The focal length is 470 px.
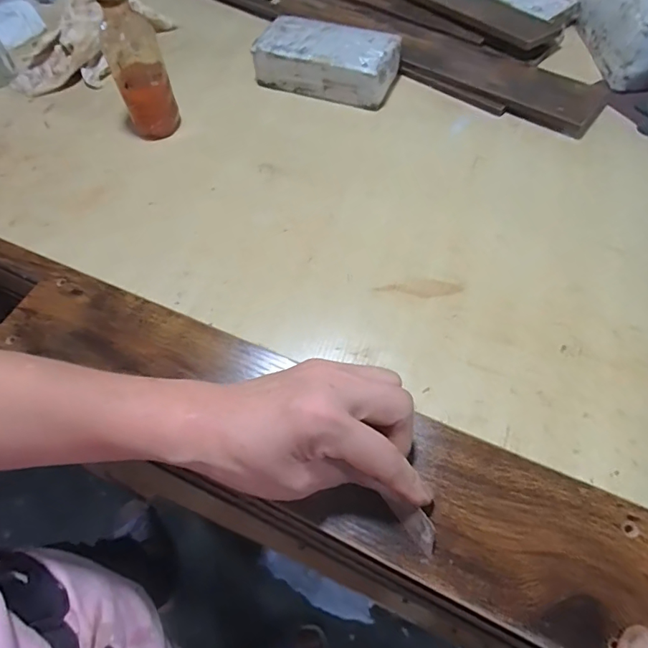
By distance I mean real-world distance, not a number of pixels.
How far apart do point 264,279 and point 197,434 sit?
0.963 feet

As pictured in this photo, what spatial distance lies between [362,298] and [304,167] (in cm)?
22.1

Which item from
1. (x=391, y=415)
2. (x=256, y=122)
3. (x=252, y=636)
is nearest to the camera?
(x=391, y=415)

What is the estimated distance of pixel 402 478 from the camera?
25.8cm

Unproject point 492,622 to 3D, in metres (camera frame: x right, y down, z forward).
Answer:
(0.085, 0.149, 0.258)

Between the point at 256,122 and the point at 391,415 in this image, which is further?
the point at 256,122

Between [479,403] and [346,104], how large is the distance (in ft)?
1.499

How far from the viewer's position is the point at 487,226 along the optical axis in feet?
1.812

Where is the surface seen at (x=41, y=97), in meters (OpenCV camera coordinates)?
(-0.463, -0.371, 0.727)

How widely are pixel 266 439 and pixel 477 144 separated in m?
0.529

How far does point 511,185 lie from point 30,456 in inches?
22.28

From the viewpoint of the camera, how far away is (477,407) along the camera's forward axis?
46.0 centimetres

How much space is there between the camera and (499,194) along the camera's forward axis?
0.575m

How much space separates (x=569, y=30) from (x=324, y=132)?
43.2 cm

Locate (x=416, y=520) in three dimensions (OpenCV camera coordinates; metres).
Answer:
(0.051, 0.106, 0.275)

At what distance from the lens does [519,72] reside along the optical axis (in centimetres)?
64.6

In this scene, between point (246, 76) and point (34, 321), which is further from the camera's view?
point (246, 76)

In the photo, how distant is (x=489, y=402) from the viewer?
0.462 m

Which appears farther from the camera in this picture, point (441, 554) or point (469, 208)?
point (469, 208)

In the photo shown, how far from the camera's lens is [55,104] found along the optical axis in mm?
715

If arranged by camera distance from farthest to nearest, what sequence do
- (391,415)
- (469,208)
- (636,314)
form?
(469,208) > (636,314) > (391,415)

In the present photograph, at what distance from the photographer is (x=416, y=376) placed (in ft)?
1.560

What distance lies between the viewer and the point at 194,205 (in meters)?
0.598
